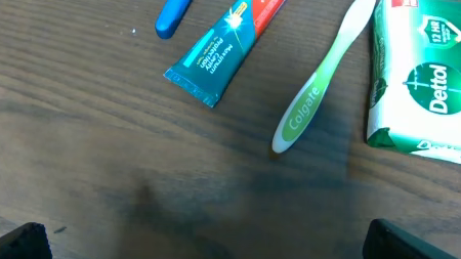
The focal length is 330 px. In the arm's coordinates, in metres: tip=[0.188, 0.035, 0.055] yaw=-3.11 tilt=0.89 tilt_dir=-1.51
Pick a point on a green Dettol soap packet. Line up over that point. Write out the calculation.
Green Dettol soap packet: at (437, 103)
Where the gripper would land: (200, 252)
Error right in the image ~ 0.109 m
Error up in the image ~ 0.063 m
Image right, in the arm's axes = (cos(yaw), sin(yaw)) = (cos(-3.11), sin(-3.11)) = (-1.000, -0.032)
Image up, in the arm's axes = (-sin(yaw), cos(yaw)) = (0.032, -1.000)
Move = error right * image right + error up * image up = 0.109 * (-1.000, -0.032) + 0.063 * (0.032, -1.000) = (-0.107, -0.066) m
New position = tip + move = (0.188, 0.035) + (-0.107, -0.066) = (0.081, -0.031) m
Length of the move = sqrt((-0.107)**2 + (-0.066)**2) = 0.126 m
Lined up to begin with (within 0.02 m)? 0.126 >= 0.02, so no
